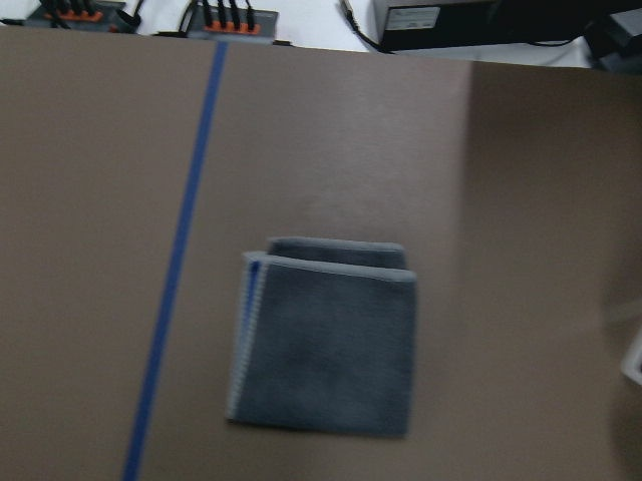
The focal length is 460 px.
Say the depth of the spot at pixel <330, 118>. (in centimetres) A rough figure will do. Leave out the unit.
38
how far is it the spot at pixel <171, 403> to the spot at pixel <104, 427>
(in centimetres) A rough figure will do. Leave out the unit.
5
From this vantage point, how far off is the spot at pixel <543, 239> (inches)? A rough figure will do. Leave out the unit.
14
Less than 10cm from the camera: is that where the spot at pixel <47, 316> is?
No
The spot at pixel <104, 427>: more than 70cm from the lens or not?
No
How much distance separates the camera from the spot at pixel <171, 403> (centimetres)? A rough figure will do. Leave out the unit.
32
